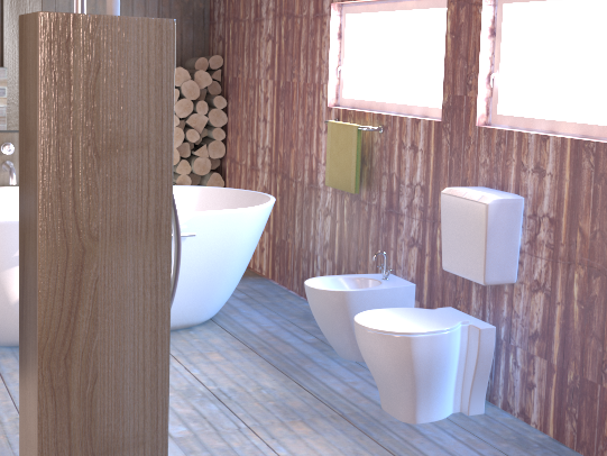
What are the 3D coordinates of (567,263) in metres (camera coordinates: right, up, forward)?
(1.00, -0.13, 3.72)

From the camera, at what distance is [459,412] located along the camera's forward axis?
4.11 m

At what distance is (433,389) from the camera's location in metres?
3.95

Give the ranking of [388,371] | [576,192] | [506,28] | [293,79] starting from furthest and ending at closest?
[293,79] → [506,28] → [388,371] → [576,192]

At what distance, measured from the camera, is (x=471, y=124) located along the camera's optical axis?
14.1 ft

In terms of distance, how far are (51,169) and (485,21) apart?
2.74 m

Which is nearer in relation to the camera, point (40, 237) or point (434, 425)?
point (40, 237)

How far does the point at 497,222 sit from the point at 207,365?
1568mm

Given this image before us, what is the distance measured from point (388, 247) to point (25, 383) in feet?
10.2

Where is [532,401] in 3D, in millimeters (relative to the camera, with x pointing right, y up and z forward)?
(915, -692, 3966)

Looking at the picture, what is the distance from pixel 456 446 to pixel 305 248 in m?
2.44

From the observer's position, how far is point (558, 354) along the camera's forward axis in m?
3.80

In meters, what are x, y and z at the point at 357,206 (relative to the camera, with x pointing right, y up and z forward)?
(0.29, 0.12, 5.35)

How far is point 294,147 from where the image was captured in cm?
612

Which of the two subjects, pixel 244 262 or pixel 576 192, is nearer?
pixel 576 192

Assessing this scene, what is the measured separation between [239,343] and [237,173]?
2.28 m

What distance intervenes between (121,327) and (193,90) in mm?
5280

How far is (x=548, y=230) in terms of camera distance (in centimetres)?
382

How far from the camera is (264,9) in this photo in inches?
256

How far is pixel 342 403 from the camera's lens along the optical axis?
419 centimetres

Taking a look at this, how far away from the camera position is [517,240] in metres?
3.98

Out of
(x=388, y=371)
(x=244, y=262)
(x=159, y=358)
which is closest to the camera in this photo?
(x=159, y=358)

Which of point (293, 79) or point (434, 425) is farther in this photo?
point (293, 79)
